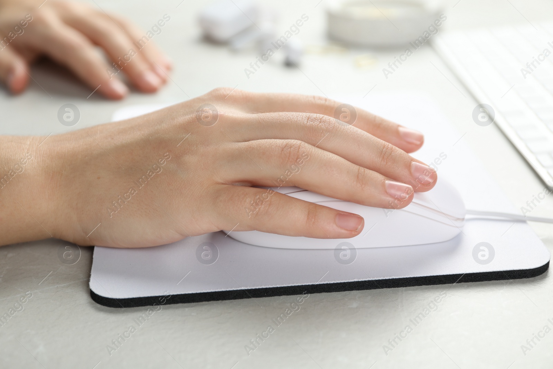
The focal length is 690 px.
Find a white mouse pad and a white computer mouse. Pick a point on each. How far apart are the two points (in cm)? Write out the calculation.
White mouse pad: at (336, 266), depth ≈ 29.1 cm
White computer mouse: at (379, 223), depth ≈ 29.7 cm
Difference in the image plane ≈ 2.6 cm
Depth difference = 29.7 - 29.1 = 0.6 cm
Total distance = √(difference in the image plane² + depth difference²) = √(2.6² + 0.6²) = 2.7 cm
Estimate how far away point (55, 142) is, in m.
0.336
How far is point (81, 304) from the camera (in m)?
0.279
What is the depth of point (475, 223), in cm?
31.5
